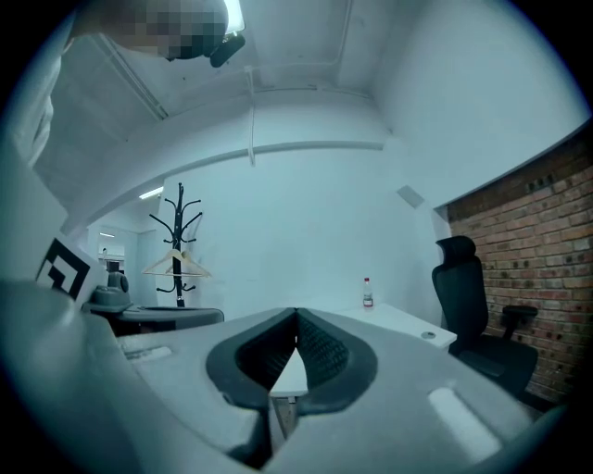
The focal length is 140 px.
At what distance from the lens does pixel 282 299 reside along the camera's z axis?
3.077ft

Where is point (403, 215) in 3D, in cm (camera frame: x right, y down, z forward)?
(92.7, -17.8, 104.9)

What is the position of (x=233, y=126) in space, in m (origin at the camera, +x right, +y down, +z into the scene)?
(-0.678, -1.163, 1.185)

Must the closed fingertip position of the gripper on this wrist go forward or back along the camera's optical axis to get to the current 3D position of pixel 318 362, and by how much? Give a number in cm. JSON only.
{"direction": "back", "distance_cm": 3.5}

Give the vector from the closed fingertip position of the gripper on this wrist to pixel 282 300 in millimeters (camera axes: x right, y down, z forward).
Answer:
(-104, 409, 831)

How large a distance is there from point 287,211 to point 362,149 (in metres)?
0.994

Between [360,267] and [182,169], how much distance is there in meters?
1.919

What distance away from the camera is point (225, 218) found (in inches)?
41.68

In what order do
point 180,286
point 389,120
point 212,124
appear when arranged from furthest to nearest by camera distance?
point 212,124
point 389,120
point 180,286

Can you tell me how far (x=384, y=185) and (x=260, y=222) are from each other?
111.9 cm

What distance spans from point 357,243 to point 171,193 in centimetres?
181.4

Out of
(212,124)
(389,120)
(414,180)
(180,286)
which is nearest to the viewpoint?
(180,286)

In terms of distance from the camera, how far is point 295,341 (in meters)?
0.099

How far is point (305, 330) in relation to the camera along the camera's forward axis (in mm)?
89

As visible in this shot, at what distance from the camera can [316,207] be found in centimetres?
106.6

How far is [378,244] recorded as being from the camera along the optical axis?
1004 millimetres

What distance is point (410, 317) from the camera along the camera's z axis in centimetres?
60.1

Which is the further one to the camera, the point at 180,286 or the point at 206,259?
the point at 206,259

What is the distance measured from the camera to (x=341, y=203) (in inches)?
42.21

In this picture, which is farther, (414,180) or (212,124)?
(212,124)

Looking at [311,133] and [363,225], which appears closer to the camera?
[363,225]

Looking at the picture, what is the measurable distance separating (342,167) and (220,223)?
3.785ft

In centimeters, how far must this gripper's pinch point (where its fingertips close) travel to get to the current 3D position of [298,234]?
92.2

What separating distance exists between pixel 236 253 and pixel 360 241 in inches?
37.35

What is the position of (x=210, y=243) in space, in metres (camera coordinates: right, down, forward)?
(-0.702, 0.068, 1.021)

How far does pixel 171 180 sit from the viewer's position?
3.767ft

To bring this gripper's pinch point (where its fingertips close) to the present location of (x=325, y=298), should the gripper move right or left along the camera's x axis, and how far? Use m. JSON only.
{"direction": "right", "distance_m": 0.205}
